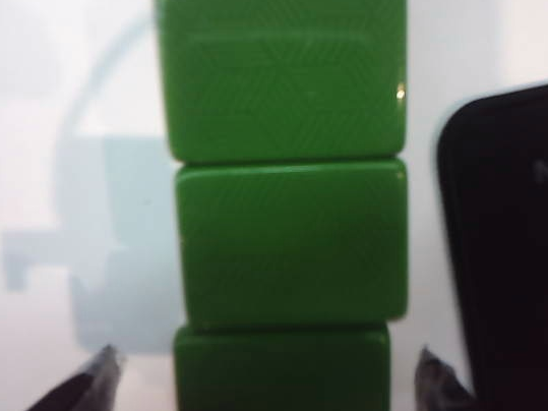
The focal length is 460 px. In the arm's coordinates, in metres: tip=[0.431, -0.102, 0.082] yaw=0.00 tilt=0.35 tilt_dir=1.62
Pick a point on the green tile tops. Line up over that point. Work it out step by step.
Green tile tops: at (285, 243)
Where the gripper would land: (263, 367)
Offset right in the image ≈ 0.005 m
Offset up in the image ≈ 0.027 m
Image right, in the arm's axes = (cos(yaw), sin(yaw)) = (cos(0.00), sin(0.00)) = (1.000, 0.000)
Image up, in the arm's axes = (-sin(yaw), cos(yaw)) = (0.000, 1.000)
Move = offset right · image right + offset up · image up = 0.005 · (1.000, 0.000) + 0.027 · (0.000, 1.000) = (0.005, 0.027) m
Target = tip + move = (0.431, -0.102) + (0.005, 0.027) = (0.436, -0.075) m
Distance to move = √(0.005² + 0.027²) = 0.027 m
Lined up already (within 0.02 m)? 0.027 ≥ 0.02, so no
